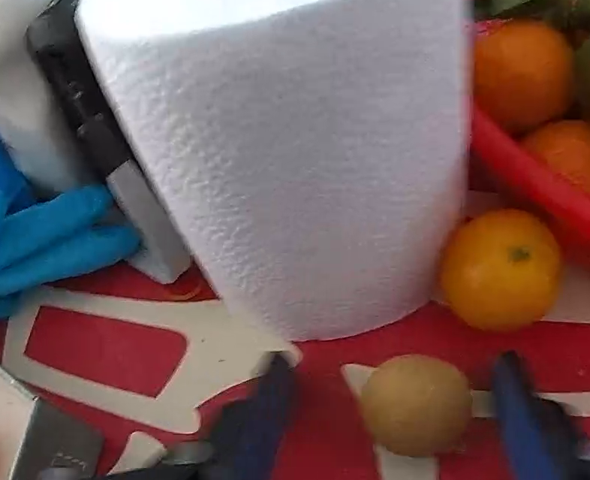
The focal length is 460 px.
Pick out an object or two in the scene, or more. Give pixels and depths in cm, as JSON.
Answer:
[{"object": "tall paper roll", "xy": [283, 111], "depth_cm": 7.0}, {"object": "small brown-green fruit", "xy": [416, 404], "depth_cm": 9.6}]

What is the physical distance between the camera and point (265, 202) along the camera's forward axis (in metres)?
0.088

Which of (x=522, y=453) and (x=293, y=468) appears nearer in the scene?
(x=522, y=453)

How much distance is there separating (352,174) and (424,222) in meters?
0.028

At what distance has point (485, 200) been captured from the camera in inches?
4.84

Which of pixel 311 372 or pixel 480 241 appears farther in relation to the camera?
pixel 311 372

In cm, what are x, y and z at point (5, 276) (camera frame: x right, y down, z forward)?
(-10.6, 1.2, 14.3)

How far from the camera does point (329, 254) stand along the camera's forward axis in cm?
10.2

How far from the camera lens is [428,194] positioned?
97 mm

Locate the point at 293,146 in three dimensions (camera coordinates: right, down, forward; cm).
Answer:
(0.0, -1.6, 7.6)

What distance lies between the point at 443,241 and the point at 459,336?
3.2 centimetres

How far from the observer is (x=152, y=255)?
15.6 centimetres

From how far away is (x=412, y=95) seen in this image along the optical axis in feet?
0.248

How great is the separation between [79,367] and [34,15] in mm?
115

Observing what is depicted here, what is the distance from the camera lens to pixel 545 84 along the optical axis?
109 millimetres

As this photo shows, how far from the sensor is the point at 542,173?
0.091 m

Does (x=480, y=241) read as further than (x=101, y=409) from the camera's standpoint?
No

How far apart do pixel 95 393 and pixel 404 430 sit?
0.325ft
